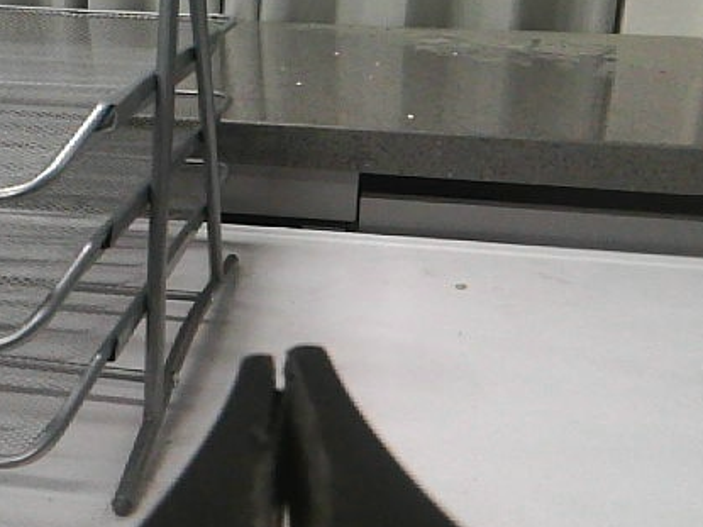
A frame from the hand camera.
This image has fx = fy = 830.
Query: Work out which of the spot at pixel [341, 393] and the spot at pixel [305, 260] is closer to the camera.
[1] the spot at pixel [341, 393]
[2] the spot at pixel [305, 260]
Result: [1] the spot at pixel [341, 393]
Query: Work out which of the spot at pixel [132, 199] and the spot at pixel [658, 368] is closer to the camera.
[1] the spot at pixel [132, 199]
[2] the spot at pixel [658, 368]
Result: [1] the spot at pixel [132, 199]
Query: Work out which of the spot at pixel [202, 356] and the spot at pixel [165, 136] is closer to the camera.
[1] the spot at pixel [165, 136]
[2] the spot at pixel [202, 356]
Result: [1] the spot at pixel [165, 136]
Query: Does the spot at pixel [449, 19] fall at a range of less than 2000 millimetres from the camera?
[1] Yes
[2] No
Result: [1] Yes
